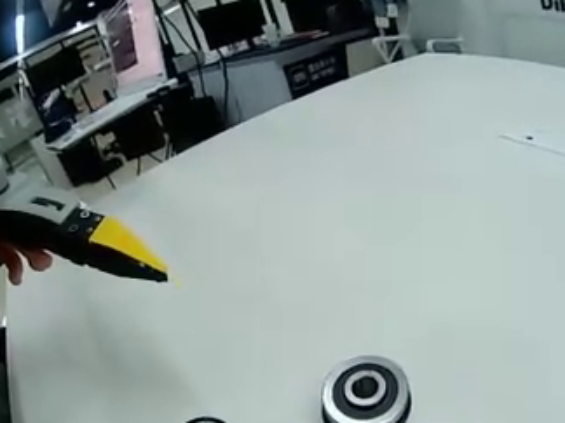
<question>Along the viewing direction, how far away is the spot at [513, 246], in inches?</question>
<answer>Close to 9.4 in.</answer>
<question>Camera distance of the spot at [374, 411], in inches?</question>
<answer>It's 5.7 in away.</answer>
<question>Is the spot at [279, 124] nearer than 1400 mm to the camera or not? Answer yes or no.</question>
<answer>Yes</answer>
